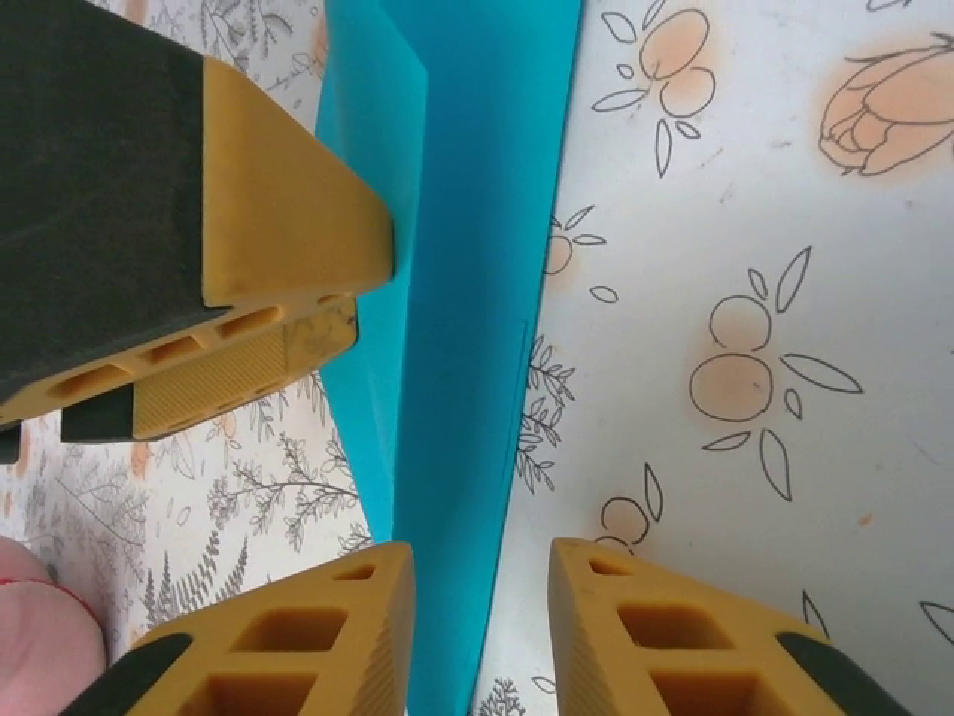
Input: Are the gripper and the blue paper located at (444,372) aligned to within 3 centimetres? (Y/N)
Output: Y
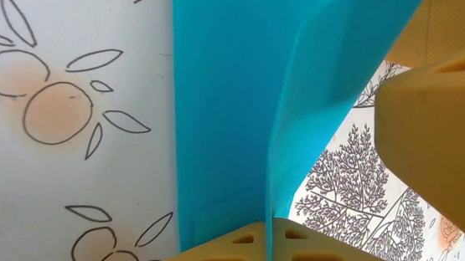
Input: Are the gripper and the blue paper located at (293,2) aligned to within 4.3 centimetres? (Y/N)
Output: N
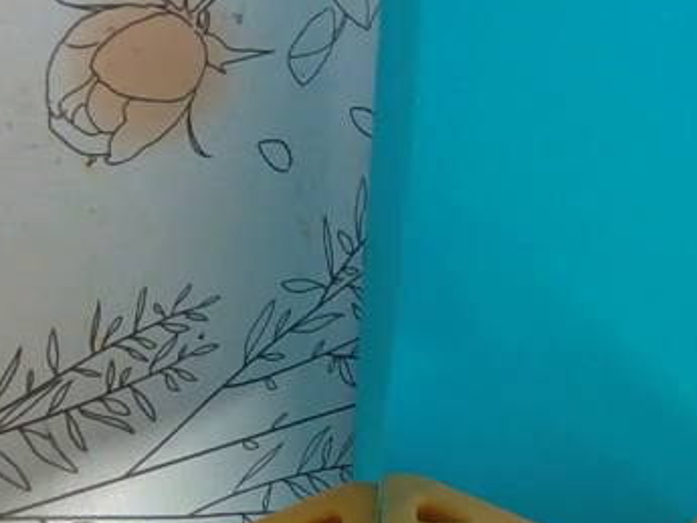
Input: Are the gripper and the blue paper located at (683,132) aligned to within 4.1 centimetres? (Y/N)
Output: N
